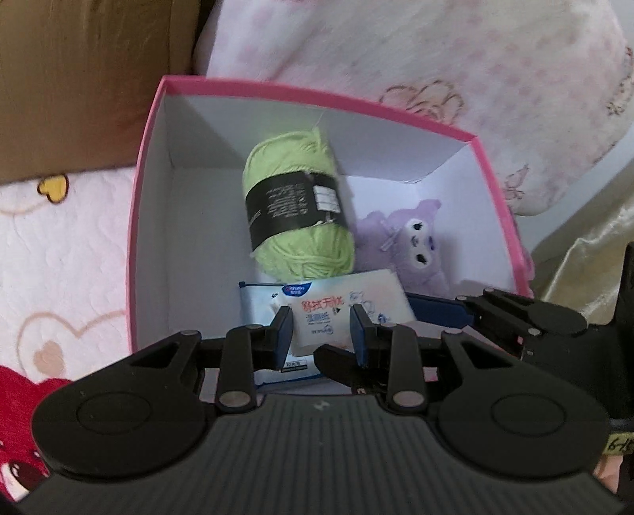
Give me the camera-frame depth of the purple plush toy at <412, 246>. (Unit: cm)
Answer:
24.9 cm
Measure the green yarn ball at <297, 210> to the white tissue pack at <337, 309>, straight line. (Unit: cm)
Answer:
6.3 cm
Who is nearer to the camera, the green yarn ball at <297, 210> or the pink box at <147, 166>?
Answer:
The pink box
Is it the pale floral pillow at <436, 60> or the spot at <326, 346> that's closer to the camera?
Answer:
The spot at <326, 346>
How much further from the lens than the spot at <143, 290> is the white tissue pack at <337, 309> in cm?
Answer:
4.1 cm
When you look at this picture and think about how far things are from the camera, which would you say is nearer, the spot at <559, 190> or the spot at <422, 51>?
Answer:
The spot at <422, 51>
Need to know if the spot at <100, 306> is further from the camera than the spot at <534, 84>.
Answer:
No
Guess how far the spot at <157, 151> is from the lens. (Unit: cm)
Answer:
14.6 cm
